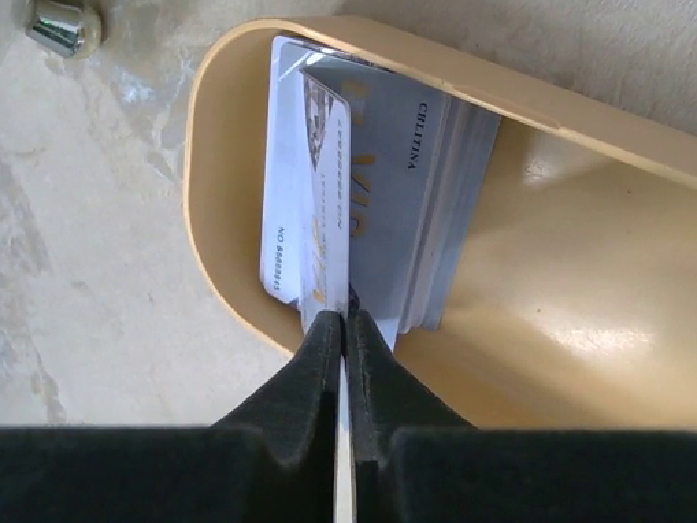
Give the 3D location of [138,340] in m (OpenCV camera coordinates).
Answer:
(-0.118, 0.044, 0.335)

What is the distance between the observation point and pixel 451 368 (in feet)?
0.651

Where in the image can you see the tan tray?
(649, 295)

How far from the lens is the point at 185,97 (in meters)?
0.244

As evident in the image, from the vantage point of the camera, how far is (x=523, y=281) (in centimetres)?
18.2

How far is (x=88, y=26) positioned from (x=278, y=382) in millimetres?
215

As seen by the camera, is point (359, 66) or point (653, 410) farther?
point (653, 410)

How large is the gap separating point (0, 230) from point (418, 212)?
1.108 feet

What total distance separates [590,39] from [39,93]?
273 millimetres

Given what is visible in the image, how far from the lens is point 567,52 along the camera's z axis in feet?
0.507

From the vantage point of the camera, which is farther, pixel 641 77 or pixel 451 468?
pixel 641 77

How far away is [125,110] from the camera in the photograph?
0.886 feet

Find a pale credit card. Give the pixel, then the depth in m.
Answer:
(308,197), 0.159 m

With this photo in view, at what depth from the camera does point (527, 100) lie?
13.1cm

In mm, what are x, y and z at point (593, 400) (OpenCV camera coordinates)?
(75, 43, 181)

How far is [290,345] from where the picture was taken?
0.634ft

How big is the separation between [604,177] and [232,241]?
12.1 centimetres

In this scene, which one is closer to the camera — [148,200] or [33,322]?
[148,200]

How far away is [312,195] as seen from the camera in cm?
15.2
